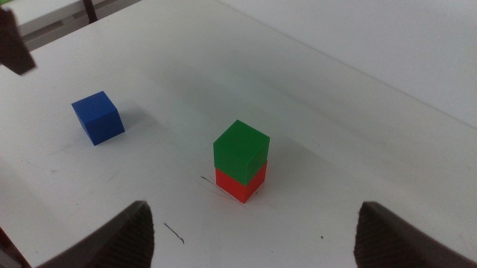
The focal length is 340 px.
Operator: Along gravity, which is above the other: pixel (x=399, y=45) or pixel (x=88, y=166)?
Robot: It's pixel (x=399, y=45).
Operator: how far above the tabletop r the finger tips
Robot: The drop is 292 mm.
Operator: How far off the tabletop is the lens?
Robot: It's 403 mm up.
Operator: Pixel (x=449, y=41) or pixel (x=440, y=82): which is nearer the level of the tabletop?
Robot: Pixel (x=440, y=82) is lower.
